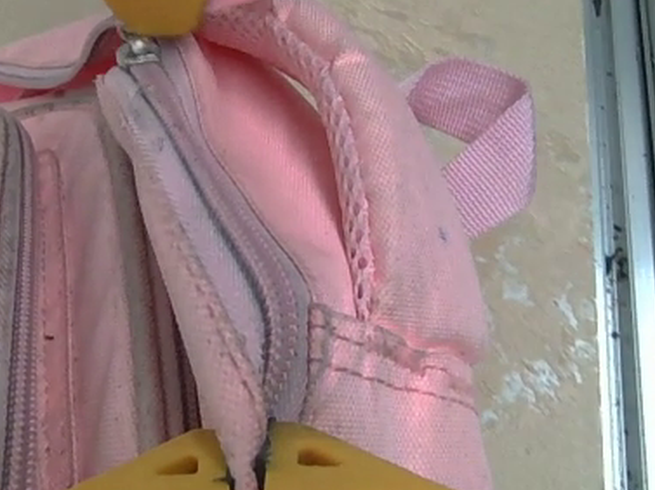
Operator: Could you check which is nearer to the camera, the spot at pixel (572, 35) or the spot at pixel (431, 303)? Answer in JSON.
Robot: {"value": "spot at pixel (431, 303)"}
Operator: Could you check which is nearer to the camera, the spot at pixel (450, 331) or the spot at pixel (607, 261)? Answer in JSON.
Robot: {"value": "spot at pixel (450, 331)"}
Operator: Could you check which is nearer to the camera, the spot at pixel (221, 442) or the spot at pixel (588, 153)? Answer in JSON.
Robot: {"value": "spot at pixel (221, 442)"}
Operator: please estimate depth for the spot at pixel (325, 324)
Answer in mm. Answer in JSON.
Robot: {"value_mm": 109}
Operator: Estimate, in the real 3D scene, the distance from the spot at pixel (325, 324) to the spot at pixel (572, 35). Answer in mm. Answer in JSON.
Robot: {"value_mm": 250}
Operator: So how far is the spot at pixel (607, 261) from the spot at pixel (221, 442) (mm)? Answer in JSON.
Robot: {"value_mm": 218}
